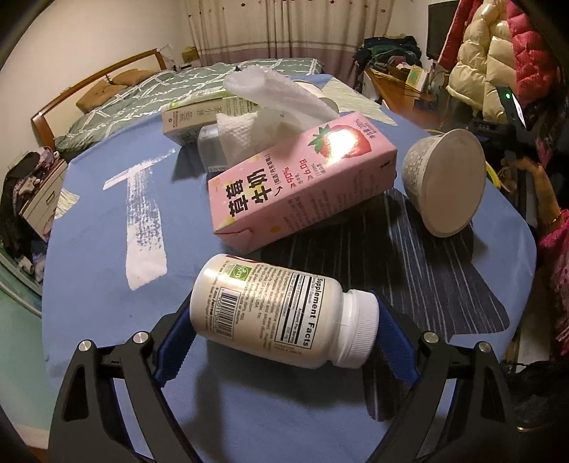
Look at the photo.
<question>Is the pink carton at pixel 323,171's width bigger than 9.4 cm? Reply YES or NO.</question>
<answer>NO</answer>
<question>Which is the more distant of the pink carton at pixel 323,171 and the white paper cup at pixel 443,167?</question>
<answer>the white paper cup</answer>
